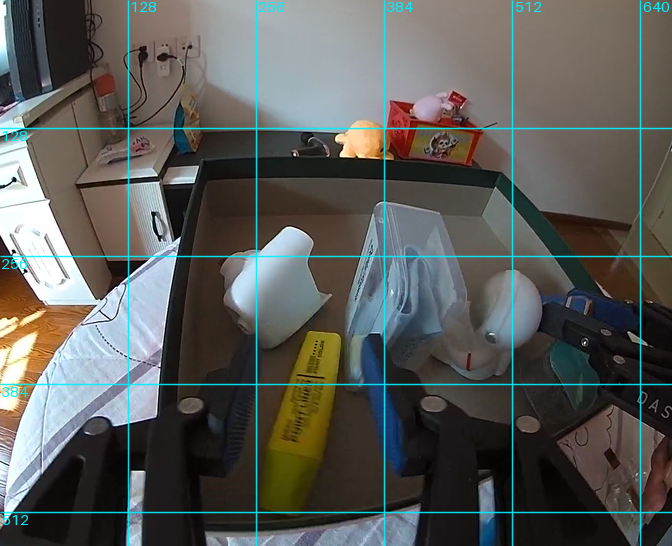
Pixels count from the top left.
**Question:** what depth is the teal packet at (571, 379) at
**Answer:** 14.6 cm

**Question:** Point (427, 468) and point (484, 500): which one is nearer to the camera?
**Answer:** point (427, 468)

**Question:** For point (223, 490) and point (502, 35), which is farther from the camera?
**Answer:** point (502, 35)

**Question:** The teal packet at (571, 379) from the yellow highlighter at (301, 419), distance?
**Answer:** 15.4 cm

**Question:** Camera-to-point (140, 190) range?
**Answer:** 80.0 cm

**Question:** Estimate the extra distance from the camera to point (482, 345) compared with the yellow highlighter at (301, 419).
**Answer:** 2.5 cm

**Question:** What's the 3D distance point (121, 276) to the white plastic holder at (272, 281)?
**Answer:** 116.0 cm

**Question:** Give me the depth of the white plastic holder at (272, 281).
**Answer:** 15.6 cm

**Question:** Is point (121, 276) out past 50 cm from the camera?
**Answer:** yes

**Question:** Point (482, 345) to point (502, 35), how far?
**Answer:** 143.9 cm

